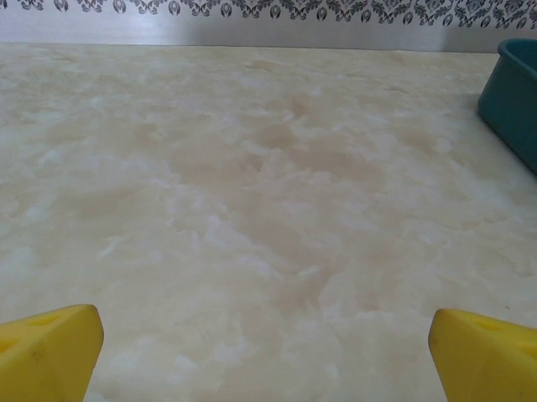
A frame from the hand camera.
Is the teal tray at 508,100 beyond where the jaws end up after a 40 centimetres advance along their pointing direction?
No
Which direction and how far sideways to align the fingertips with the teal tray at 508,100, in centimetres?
Right 22.0 centimetres
